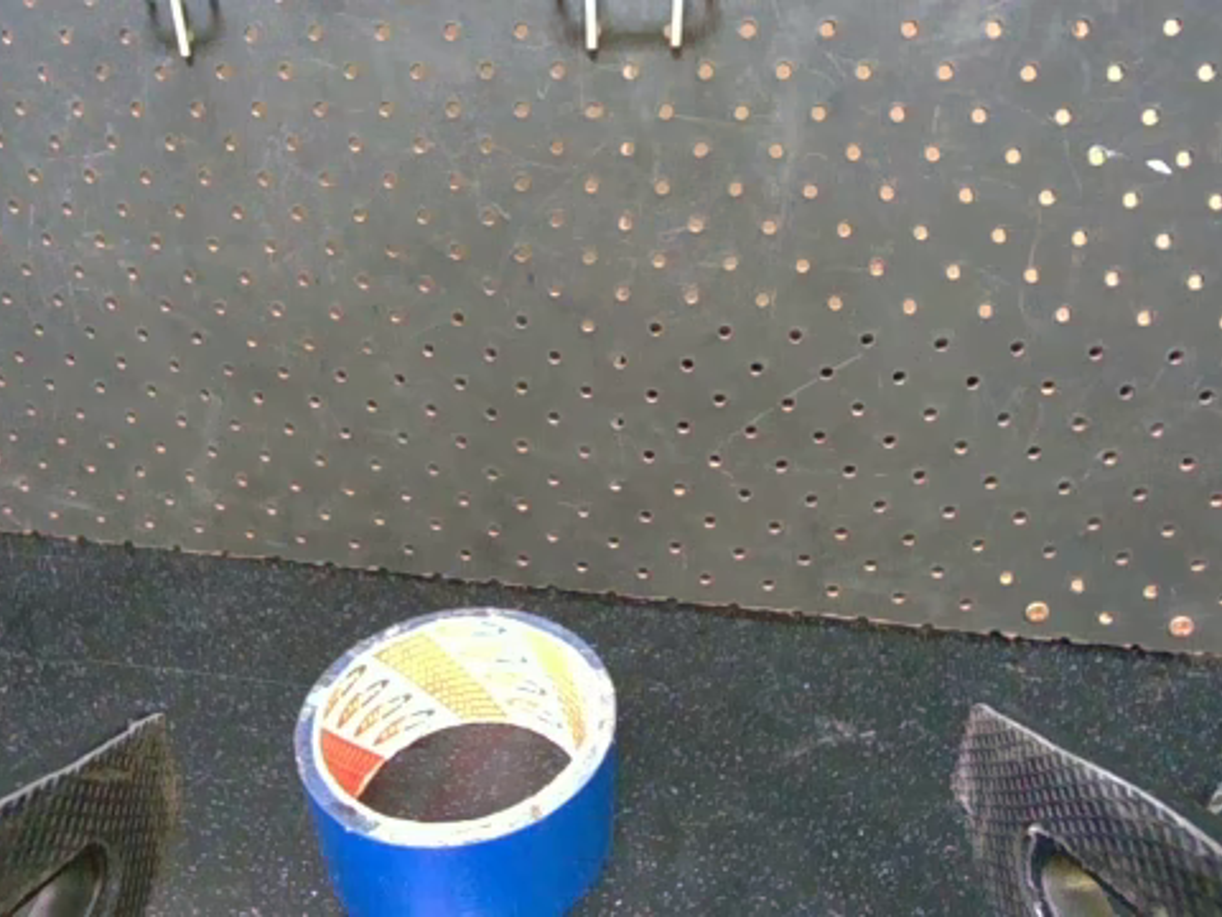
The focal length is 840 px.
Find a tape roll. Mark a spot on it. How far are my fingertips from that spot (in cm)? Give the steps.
Where the fingertips would meet: at (570, 723), depth ≈ 9.9 cm
Tape roll: at (484, 671), depth ≈ 28.4 cm
Forward = object depth − fingertip depth = 28.4 − 9.9 = 18.5 cm
Right of the fingertips ≈ -2.9 cm
Down from the fingertips ≈ 3.9 cm
Straight-line distance = √(forward² + right² + down²) = √(18.5² + (-2.9)² + 3.9²) = 19.1 cm
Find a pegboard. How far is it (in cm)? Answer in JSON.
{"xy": [846, 314], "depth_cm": 29.6}
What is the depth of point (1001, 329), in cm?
28.7
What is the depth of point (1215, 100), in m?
0.251
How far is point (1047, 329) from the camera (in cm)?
28.5
